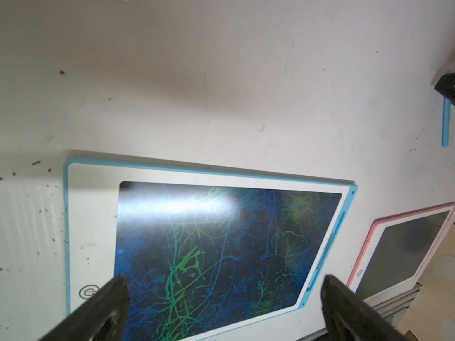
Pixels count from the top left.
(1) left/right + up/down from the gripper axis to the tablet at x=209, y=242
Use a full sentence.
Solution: To line the gripper up with the tablet at x=209, y=242 in its own frame, it should move 1.4 cm left and 4.6 cm down.
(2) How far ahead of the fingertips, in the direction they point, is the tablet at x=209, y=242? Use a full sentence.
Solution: The remaining forward travel before the fingers are even with the tablet at x=209, y=242 is 7.2 cm.
